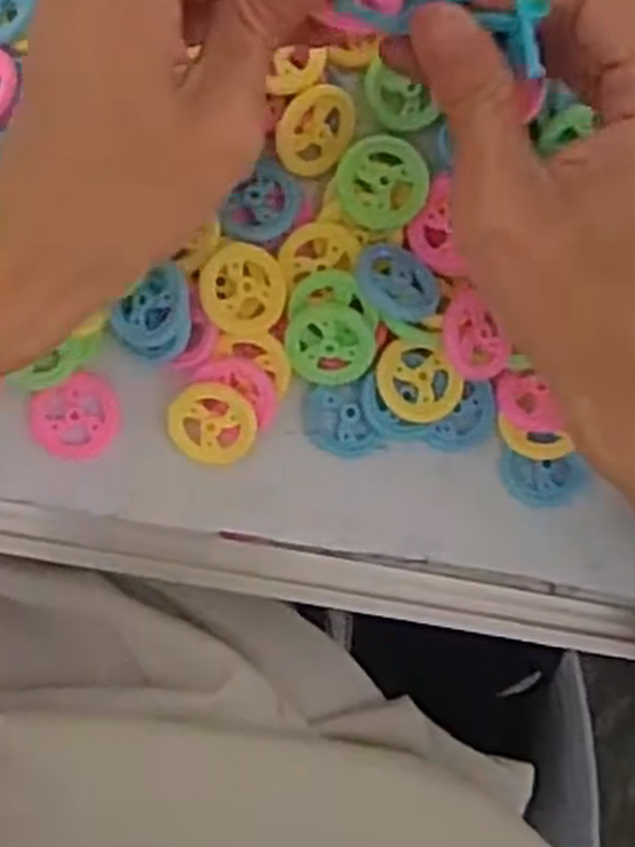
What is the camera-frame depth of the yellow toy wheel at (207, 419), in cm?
34.7
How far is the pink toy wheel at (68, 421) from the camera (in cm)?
35.0
